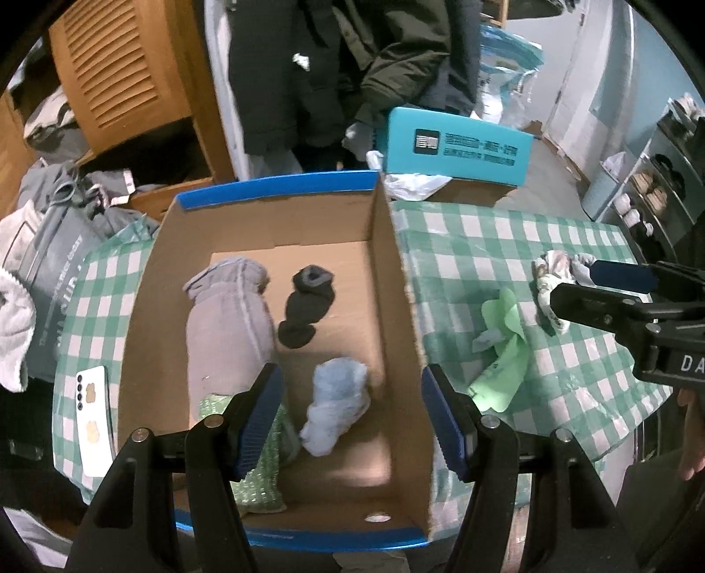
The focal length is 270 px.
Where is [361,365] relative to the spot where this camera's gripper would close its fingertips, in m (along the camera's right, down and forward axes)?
(0.009, 0.021, 0.086)

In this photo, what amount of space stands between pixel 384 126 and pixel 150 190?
2.564 ft

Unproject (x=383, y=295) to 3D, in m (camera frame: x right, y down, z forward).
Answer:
(0.032, -0.001, 0.268)

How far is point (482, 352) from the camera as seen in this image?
10.86 inches

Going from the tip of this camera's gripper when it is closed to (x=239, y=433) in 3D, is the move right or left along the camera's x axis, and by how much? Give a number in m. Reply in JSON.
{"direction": "left", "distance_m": 0.033}

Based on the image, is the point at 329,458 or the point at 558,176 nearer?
the point at 329,458

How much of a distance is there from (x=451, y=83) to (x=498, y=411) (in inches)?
22.63

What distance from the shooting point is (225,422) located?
7.2cm

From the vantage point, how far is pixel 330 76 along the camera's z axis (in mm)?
381

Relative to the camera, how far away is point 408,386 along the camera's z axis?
0.604 ft

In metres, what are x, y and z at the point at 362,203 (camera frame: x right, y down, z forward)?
(0.013, -0.100, 0.277)

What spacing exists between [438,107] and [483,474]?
59.0cm

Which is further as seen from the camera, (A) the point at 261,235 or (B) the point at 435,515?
(A) the point at 261,235

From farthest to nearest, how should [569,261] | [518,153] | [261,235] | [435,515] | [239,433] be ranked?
[518,153] → [569,261] → [261,235] → [435,515] → [239,433]

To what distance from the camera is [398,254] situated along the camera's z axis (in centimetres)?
19.7

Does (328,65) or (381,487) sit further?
(328,65)

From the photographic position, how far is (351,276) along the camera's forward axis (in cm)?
31.7

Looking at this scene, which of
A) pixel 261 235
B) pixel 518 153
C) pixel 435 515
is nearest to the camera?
pixel 435 515

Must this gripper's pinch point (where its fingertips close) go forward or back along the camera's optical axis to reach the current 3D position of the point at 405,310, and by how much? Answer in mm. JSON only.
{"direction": "forward", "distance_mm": 59}

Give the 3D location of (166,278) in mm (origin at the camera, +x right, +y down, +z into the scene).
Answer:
(-186, -18, 226)

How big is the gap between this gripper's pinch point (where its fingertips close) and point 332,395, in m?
0.088

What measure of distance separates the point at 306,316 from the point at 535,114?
198.4 cm

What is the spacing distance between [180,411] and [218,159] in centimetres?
66.4

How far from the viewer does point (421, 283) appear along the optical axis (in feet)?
0.986

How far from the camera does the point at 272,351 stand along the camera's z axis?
0.824ft

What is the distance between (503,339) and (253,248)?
0.328m

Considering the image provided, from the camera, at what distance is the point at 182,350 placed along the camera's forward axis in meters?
0.245
